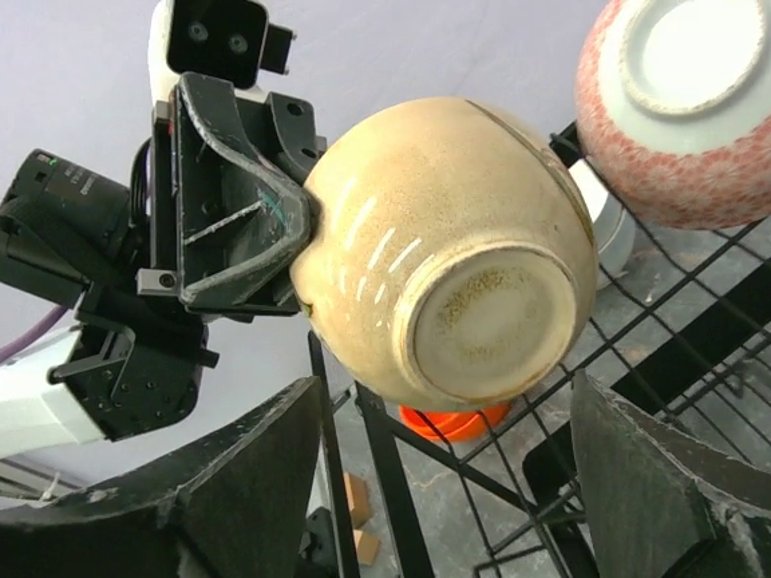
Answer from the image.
Before I pick it up, is the beige bowl at (443, 270) wider than 0.06 meters?
Options: No | Yes
Answer: Yes
Between the beige bowl at (443, 270) and the pink bowl at (727, 83), which is at greater depth?
Options: the pink bowl | the beige bowl
Answer: the pink bowl
